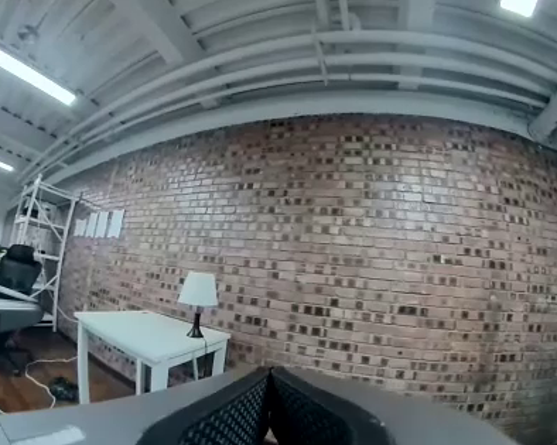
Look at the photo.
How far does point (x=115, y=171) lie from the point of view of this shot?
Its depth is about 2.17 metres.
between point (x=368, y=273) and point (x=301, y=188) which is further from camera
Point (x=301, y=188) is the more distant one.
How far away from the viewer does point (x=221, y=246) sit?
Maybe 1.42 metres.
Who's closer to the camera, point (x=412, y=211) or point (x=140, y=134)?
Should be point (x=412, y=211).
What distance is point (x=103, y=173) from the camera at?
About 2.26 metres from the camera.
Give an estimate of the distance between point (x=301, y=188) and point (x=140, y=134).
Around 2.10 metres, point to point.
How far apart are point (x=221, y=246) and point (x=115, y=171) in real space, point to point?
1.89 metres or so.
